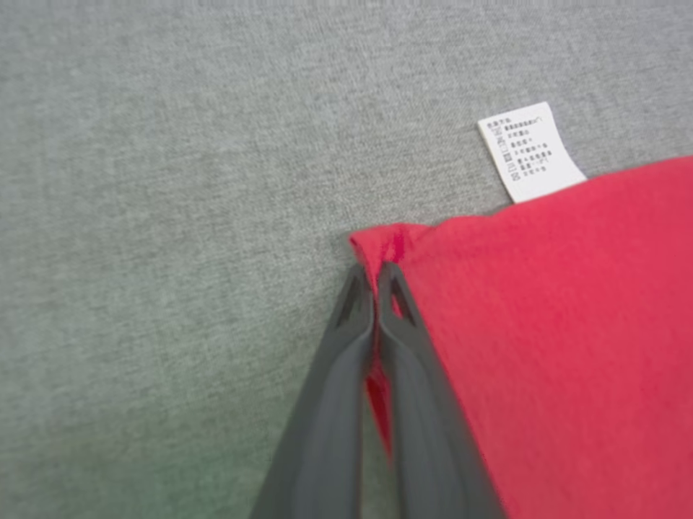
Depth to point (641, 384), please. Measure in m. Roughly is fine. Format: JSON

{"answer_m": 0.09}

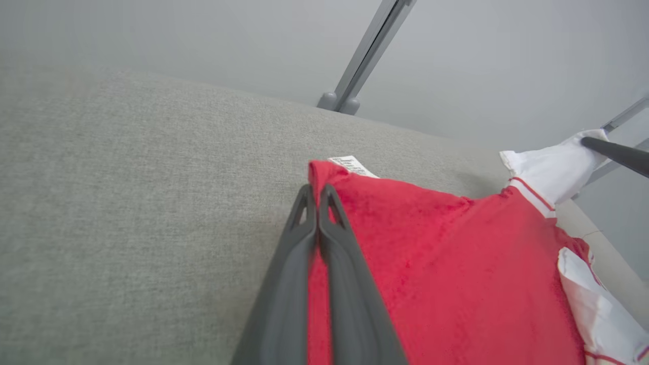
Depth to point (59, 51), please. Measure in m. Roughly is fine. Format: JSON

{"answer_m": 0.43}

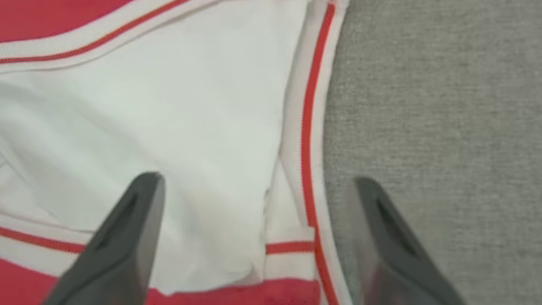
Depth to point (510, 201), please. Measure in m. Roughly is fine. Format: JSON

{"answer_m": 0.16}

